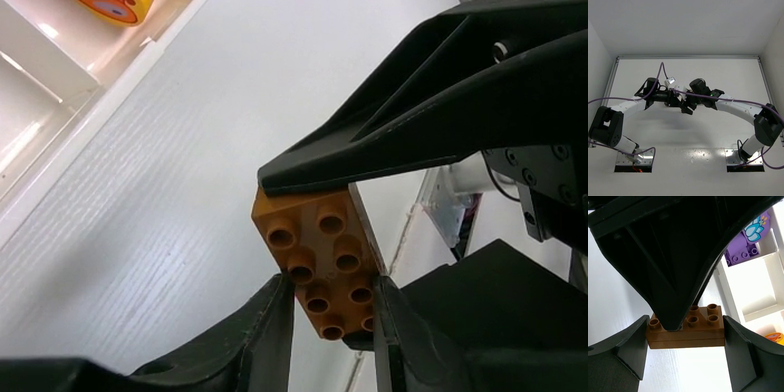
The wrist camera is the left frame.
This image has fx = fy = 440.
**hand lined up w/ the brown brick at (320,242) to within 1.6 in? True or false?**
true

